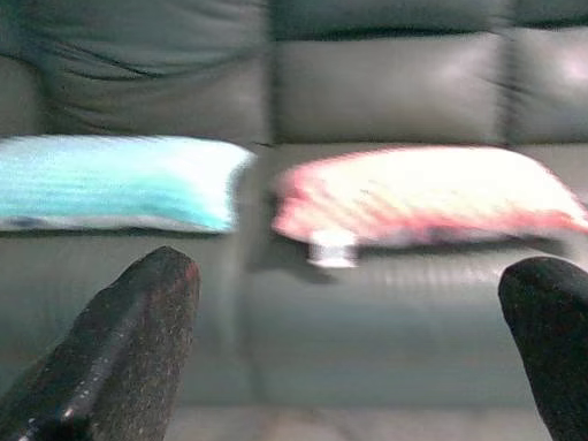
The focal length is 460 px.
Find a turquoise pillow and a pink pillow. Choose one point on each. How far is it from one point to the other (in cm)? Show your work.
Turquoise pillow: at (170, 183), depth ≈ 68.3 cm
Pink pillow: at (396, 197), depth ≈ 64.5 cm
Difference across the image ≈ 32.9 cm
Depth difference = 68.3 − 64.5 = 3.8 cm
Distance = √(difference across the image² + depth difference²) = √(32.9² + 3.8²) = 33.1 cm
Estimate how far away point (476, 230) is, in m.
0.625
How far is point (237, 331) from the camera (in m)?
0.656
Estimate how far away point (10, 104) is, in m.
0.951
